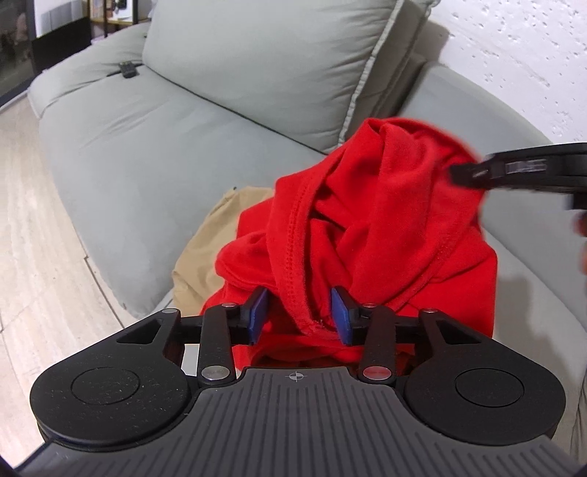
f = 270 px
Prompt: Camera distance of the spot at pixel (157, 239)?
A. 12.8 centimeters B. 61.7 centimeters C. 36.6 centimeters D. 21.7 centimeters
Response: C

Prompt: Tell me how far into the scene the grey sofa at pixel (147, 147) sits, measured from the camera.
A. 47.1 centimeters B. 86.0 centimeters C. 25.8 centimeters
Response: A

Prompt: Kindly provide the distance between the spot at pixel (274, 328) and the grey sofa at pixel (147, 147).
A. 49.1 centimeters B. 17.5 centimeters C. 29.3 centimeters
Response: A

